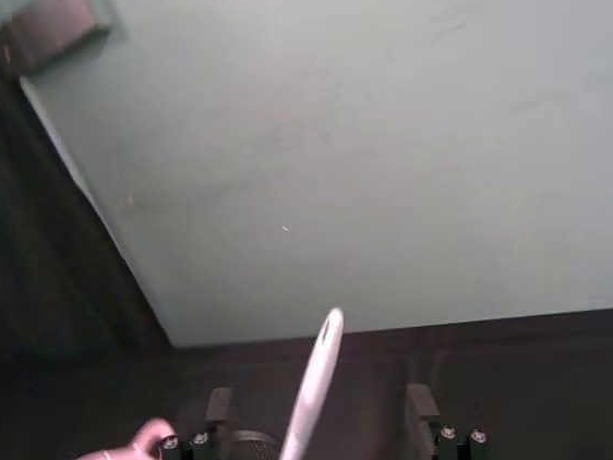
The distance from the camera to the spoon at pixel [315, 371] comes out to nineteen centimetres.
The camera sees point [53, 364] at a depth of sixty-nine centimetres.
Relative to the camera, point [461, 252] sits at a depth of seventy-four centimetres.
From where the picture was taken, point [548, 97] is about sixty-one centimetres away.
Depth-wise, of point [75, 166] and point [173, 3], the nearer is point [173, 3].
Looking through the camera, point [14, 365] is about seventy-six centimetres away.
